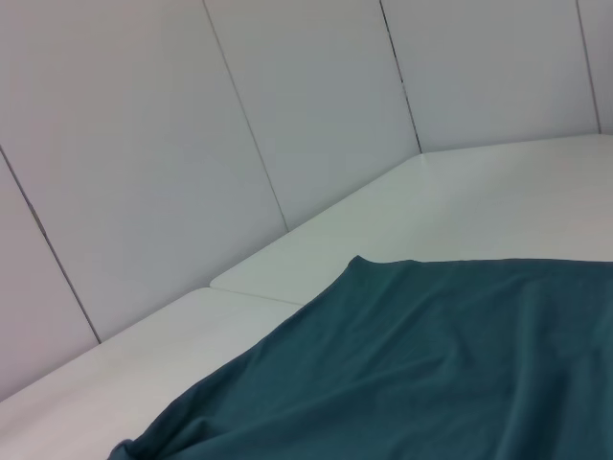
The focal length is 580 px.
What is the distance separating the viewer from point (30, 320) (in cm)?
81.8

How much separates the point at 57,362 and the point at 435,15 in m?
0.889

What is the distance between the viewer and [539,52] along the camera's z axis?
3.291 feet

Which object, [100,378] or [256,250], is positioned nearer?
[100,378]

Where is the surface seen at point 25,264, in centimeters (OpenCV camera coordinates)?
(-39.5, 4.4, 80.9)

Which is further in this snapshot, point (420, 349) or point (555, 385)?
point (420, 349)

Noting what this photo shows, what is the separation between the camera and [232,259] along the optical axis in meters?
1.018

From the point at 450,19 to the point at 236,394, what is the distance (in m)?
0.828

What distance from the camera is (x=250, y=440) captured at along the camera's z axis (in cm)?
49.4

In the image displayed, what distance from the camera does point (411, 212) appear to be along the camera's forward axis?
939 millimetres

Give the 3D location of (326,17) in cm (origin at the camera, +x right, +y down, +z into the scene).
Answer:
(2.7, -40.6, 109.9)

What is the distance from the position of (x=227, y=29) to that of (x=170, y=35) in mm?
105

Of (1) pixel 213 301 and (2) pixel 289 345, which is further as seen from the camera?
(1) pixel 213 301

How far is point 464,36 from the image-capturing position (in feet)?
3.577

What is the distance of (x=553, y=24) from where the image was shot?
964mm

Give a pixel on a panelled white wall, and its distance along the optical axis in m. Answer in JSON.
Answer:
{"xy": [192, 145], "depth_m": 0.952}

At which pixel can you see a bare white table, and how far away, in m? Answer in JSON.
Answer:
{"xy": [498, 201], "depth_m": 0.846}

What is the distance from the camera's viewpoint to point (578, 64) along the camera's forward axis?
96.8 cm

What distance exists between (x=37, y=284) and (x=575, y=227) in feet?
2.322
